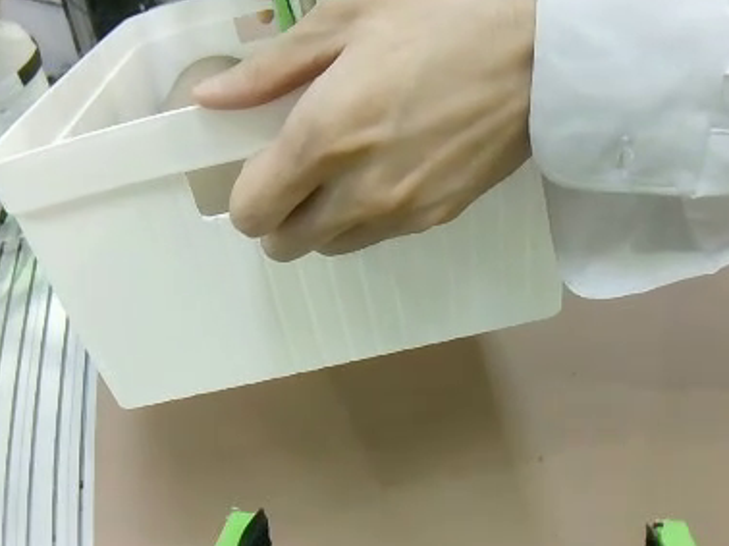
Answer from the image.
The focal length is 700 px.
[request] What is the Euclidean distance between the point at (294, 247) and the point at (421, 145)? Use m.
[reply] 0.065 m
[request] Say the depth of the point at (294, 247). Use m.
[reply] 0.265 m
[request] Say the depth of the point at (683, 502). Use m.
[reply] 0.460 m
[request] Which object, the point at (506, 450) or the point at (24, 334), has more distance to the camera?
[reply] the point at (24, 334)
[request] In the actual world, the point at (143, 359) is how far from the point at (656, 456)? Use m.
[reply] 0.379 m
